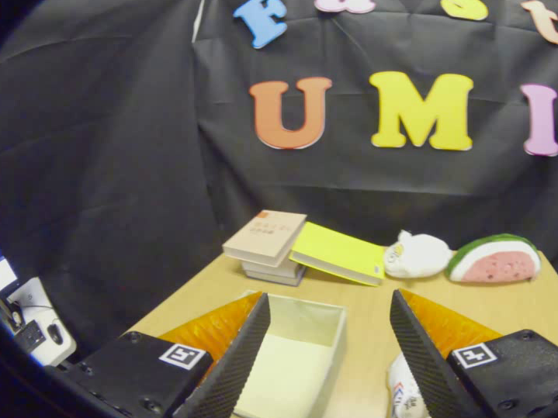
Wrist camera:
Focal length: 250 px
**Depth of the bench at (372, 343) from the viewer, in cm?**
I'd say 42cm.

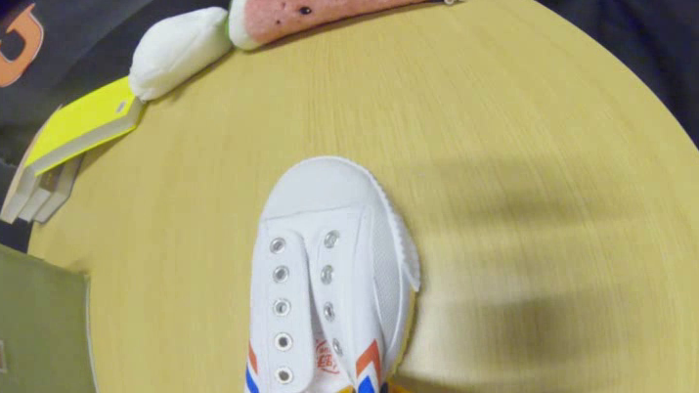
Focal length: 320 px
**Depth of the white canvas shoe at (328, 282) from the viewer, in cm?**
I'd say 14cm.

